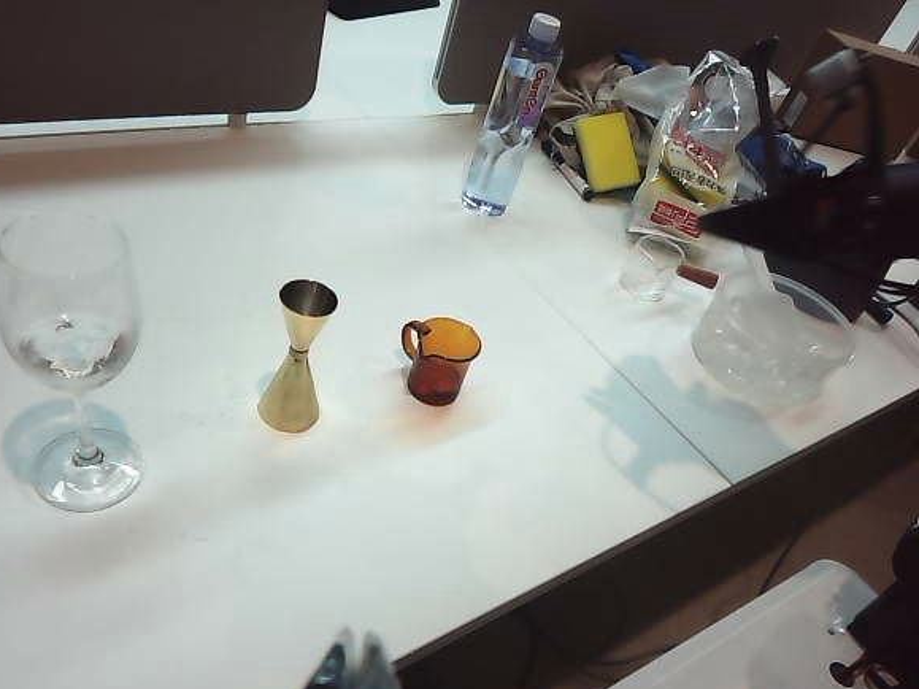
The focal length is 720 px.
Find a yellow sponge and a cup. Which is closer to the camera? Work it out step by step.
Yellow sponge: pixel (603, 135), depth ≈ 101.7 cm
Cup: pixel (440, 345), depth ≈ 64.8 cm
Depths: 64.8 < 101.7
Answer: cup
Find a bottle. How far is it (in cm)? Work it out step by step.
Location: (532, 59)
Edge pixels: (490, 106), (536, 121)
Span in the image = √((536 - 490)² + (121 - 106)²) = 48 px
Actual span ≈ 5.8 cm
Distance from the camera = focal length · actual span / span in the image = 720 · 5.8 / 48 = 87.0 cm
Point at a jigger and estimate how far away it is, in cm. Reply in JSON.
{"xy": [289, 405], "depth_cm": 59.3}
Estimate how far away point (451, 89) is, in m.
1.067
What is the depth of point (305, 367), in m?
0.582
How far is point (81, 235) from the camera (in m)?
0.426
